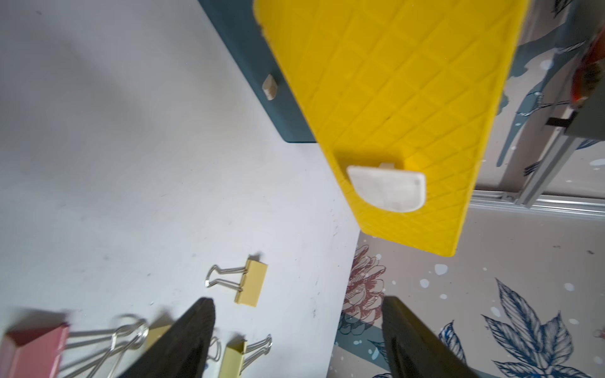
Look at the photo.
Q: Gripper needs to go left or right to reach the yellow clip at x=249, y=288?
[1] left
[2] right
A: 1
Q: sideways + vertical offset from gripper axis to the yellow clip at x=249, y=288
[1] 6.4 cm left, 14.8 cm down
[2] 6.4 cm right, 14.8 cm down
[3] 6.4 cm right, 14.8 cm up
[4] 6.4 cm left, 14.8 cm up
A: 1
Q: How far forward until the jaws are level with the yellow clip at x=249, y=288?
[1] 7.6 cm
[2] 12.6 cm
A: 2
